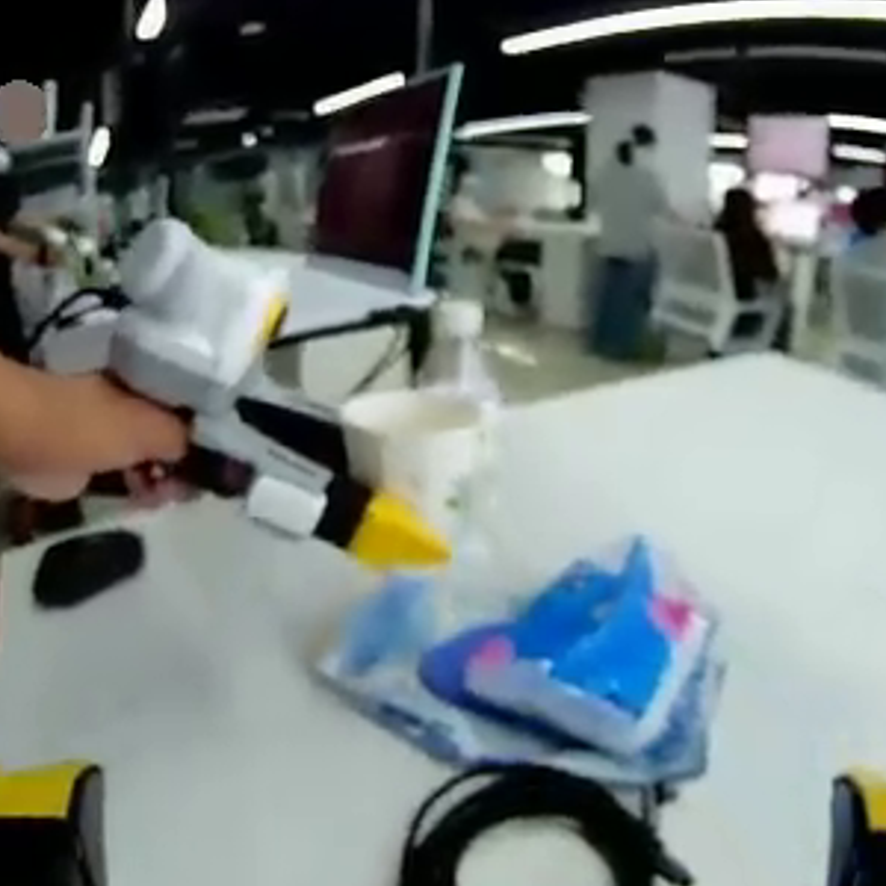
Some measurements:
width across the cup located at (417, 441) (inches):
2.4
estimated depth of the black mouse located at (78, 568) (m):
0.409
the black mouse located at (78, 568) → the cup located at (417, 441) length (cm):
31.0
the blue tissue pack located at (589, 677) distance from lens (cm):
29.1
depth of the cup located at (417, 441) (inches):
10.8
